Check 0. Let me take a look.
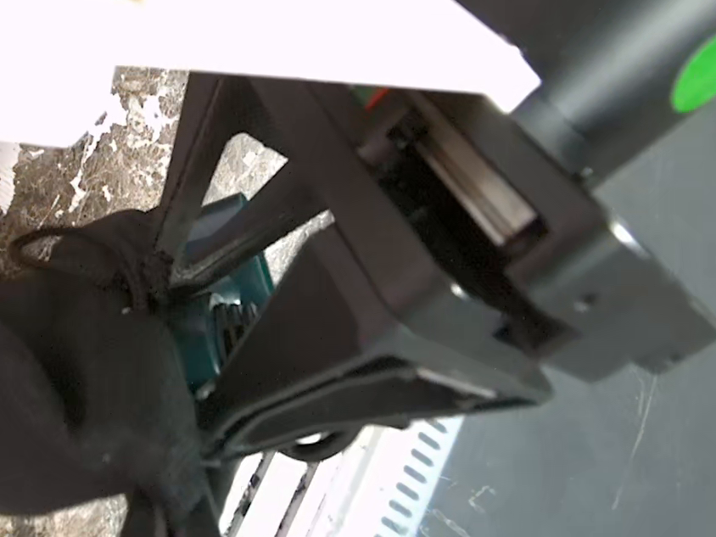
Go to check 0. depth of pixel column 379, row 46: 7.7 centimeters
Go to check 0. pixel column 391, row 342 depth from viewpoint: 9.2 centimeters
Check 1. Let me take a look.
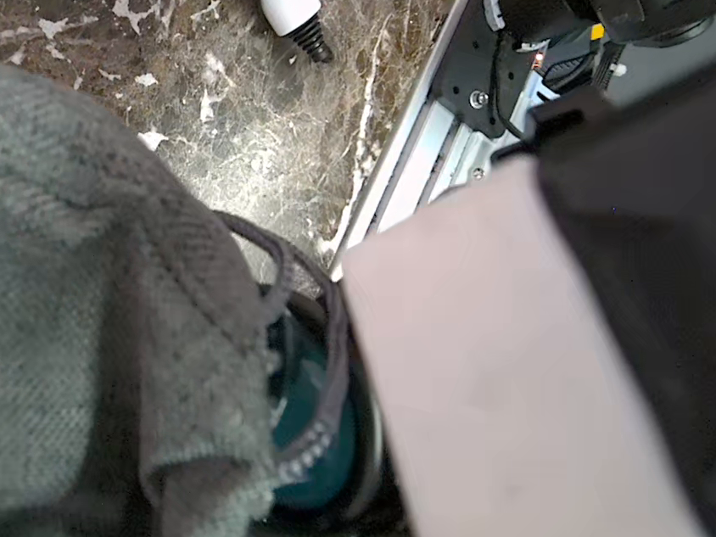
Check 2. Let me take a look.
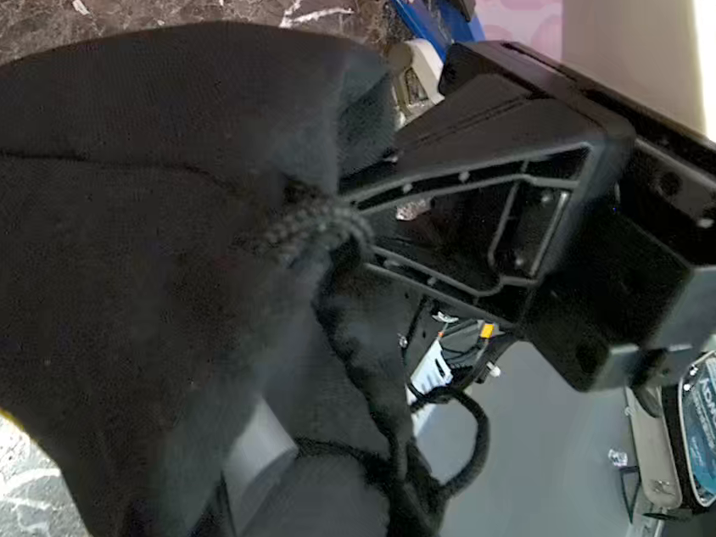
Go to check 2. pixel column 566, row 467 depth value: 79.2 centimeters
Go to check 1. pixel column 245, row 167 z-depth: 37.9 centimeters
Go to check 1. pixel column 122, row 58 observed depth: 32.2 centimeters
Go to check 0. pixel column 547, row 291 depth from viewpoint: 8.4 centimeters
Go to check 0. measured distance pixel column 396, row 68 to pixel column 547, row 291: 3.3 centimeters
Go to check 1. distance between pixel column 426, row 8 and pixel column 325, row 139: 13.6 centimeters
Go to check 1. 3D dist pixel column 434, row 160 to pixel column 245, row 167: 16.1 centimeters
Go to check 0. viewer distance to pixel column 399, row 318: 8.9 centimeters
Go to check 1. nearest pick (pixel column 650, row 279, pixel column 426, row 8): pixel column 650, row 279
